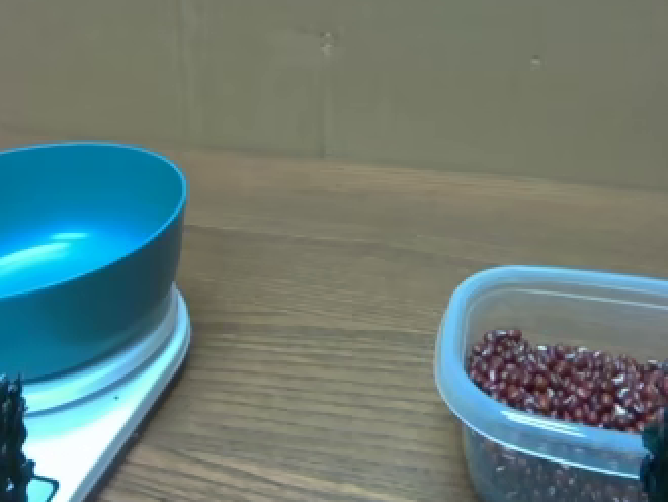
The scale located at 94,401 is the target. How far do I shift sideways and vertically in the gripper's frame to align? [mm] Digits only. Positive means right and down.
-126, 165

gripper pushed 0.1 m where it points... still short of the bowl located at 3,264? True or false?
True

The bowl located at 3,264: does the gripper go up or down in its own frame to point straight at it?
down

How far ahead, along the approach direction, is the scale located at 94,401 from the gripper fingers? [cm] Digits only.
17.4

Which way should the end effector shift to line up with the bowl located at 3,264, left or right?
left

